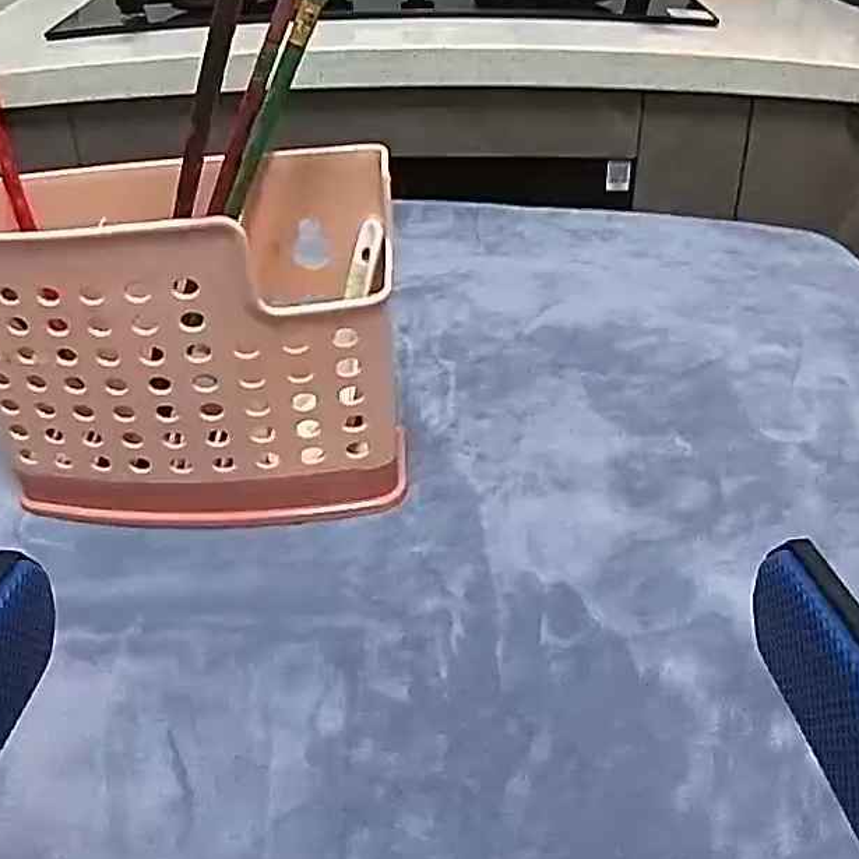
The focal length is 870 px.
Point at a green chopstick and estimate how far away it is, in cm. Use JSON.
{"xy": [289, 69], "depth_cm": 31.1}
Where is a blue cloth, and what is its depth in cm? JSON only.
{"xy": [429, 844], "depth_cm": 24.6}
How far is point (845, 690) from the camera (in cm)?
7.6
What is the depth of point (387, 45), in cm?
81.7
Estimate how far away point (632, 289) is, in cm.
51.4
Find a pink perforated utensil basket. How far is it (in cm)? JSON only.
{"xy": [165, 370], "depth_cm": 33.2}
